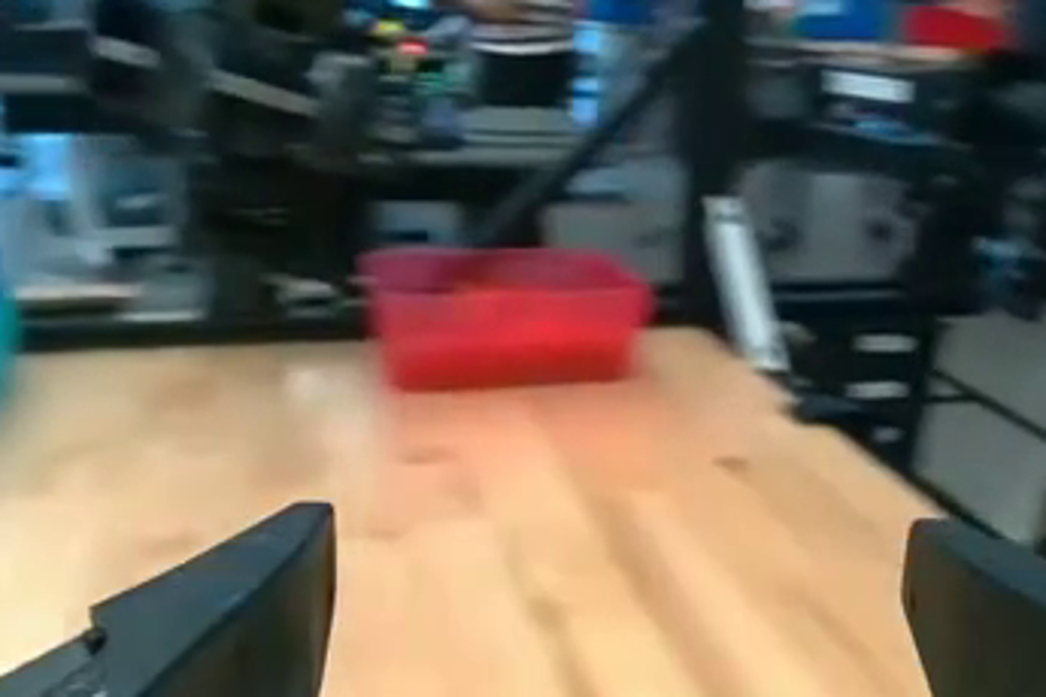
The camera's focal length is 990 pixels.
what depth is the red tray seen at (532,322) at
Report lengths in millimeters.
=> 664mm
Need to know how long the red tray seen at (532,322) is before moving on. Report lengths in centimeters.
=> 18.8cm
